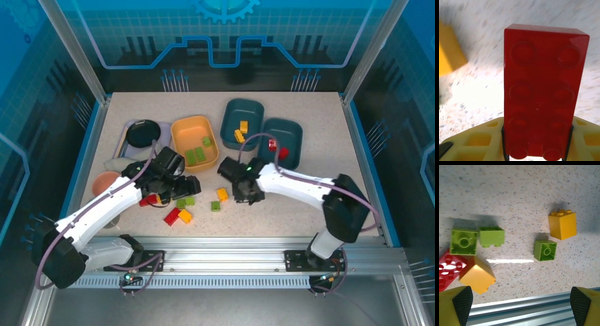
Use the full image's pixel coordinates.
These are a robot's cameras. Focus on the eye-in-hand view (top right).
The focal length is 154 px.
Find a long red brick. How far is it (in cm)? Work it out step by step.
Location: (543, 90)
Edges: (504, 90), (577, 95)
Span in the image = sqrt((577 - 504)^2 + (95 - 90)^2) = 73 px
Physical span: about 3.0 cm
Depth = focal length * physical span / span in the image = 154 * 3.0 / 73 = 6.3 cm
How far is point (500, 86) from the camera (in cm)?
15.6
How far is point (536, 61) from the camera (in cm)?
5.8
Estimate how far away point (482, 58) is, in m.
0.148
